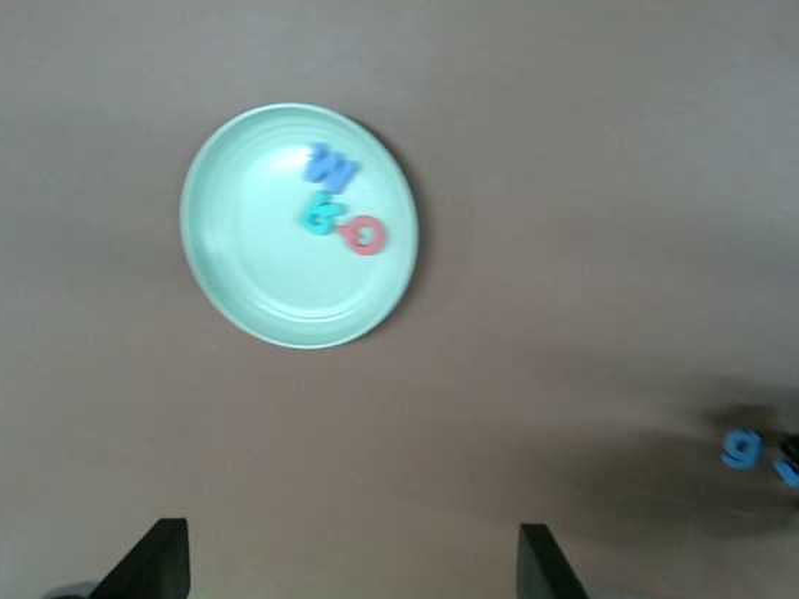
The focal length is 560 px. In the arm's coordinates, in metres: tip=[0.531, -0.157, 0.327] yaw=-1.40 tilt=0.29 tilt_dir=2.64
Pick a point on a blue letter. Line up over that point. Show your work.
Blue letter: pixel (742, 449)
Going straight down, the gripper lands at: (448, 293)
Offset right in the picture ≈ 0.249 m
Offset up in the picture ≈ -0.126 m
Picture right, in the arm's axes = (cos(yaw), sin(yaw)) = (cos(-1.40), sin(-1.40)) = (0.170, -0.985)
Picture up, in the arm's axes = (-sin(yaw), cos(yaw)) = (0.985, 0.170)
Move = offset right × picture right + offset up × picture up = 0.249 × (0.170, -0.985) + (-0.126) × (0.985, 0.170) = (-0.082, -0.267) m
Goal = tip + move = (0.531, -0.157) + (-0.082, -0.267) = (0.449, -0.424) m
Length of the move = √((-0.082)² + (-0.267)²) = 0.279 m
Lined up before the move (within 0.02 m)? 0.279 ≥ 0.02, so no
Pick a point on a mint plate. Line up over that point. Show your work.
Mint plate: pixel (255, 247)
Going straight down, the gripper lands at: (448, 293)
Offset right in the picture ≈ -0.169 m
Offset up in the picture ≈ 0.037 m
Picture right, in the arm's axes = (cos(yaw), sin(yaw)) = (cos(-1.40), sin(-1.40)) = (0.170, -0.985)
Picture up, in the arm's axes = (-sin(yaw), cos(yaw)) = (0.985, 0.170)
Move = offset right × picture right + offset up × picture up = -0.169 × (0.170, -0.985) + 0.037 × (0.985, 0.170) = (0.008, 0.173) m
Goal = tip + move = (0.531, -0.157) + (0.008, 0.173) = (0.539, 0.016) m
Length of the move = √(0.008² + 0.173²) = 0.173 m
Lined up before the move (within 0.02 m)? 0.173 ≥ 0.02, so no
